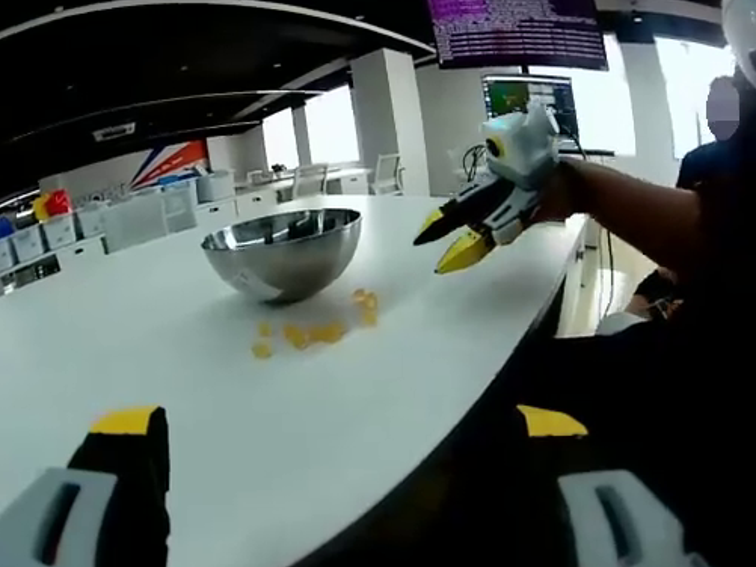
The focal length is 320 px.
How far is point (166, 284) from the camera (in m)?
0.520
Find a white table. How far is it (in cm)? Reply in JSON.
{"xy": [224, 404], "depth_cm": 21.6}
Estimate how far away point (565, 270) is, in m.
0.376
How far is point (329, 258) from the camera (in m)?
0.331
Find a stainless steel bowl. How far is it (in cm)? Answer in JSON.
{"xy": [282, 252], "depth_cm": 30.5}
